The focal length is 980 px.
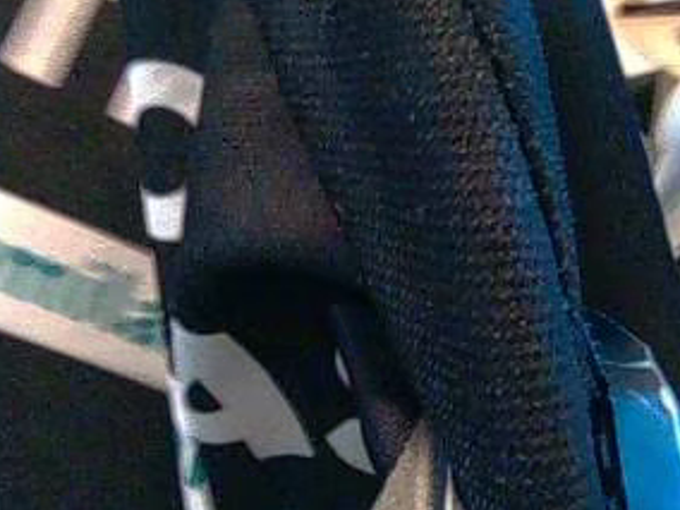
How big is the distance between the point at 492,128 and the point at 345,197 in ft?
0.045

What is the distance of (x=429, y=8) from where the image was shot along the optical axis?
6.9 centimetres

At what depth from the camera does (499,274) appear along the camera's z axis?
6.8 centimetres

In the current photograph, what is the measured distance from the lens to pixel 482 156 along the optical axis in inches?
2.69

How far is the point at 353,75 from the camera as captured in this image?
0.073m

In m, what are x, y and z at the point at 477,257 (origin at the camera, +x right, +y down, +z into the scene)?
(0.010, 0.000, 0.069)

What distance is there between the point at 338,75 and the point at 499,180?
0.050 feet

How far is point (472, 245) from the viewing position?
0.069 m

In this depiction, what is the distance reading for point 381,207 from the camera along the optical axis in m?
0.073

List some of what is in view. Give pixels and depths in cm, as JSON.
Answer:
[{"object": "dark fabric", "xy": [475, 326], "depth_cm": 6.9}]

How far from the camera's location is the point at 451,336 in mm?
69

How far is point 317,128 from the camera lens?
0.077 meters

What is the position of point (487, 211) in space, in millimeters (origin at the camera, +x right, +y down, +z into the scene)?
(10, -3, 68)
